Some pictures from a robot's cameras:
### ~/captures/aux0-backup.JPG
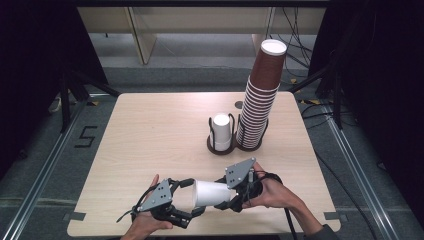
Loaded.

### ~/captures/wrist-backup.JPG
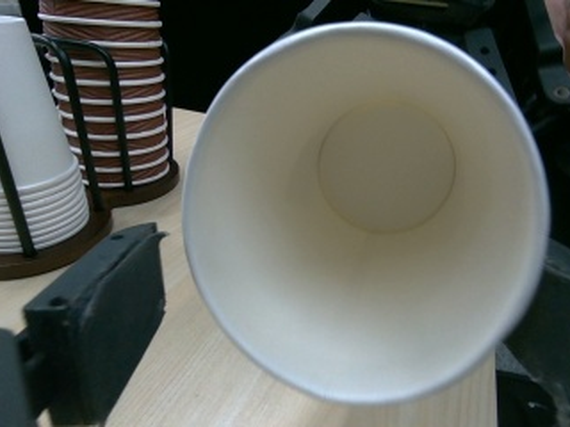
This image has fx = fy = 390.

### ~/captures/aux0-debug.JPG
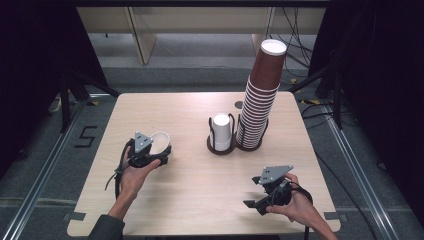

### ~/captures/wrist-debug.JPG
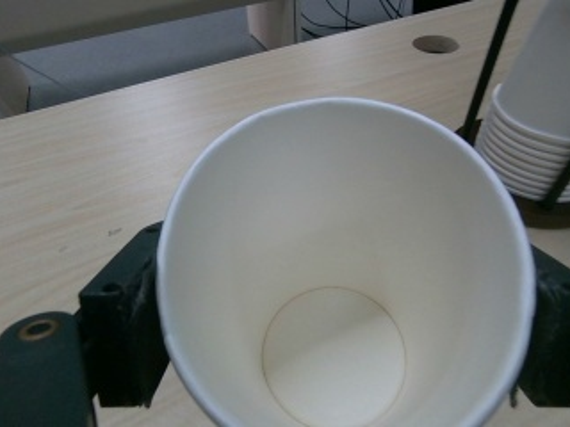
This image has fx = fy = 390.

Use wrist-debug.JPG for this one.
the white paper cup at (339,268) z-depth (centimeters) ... 14
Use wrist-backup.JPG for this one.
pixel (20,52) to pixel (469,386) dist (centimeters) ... 30
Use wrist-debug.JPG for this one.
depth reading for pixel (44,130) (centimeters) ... 35
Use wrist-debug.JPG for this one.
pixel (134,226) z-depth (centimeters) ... 26
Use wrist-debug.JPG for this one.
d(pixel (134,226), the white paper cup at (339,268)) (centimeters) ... 17
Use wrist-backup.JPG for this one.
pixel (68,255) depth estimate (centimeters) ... 26
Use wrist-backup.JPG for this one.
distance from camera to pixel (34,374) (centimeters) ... 6
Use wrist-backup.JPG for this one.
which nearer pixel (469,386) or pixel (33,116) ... pixel (469,386)
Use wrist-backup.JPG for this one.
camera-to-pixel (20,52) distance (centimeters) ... 21
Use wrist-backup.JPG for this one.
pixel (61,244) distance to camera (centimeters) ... 26
